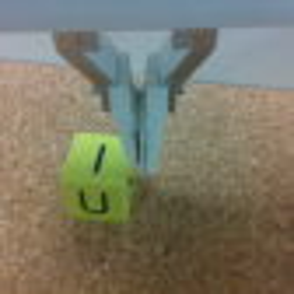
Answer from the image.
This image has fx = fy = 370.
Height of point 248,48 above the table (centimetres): 2.4
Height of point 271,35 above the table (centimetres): 3.6
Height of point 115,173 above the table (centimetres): 3.4
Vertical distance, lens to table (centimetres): 18.8
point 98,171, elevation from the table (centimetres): 3.4
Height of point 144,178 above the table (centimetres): 0.0
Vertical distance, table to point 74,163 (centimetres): 3.5
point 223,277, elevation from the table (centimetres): 0.0
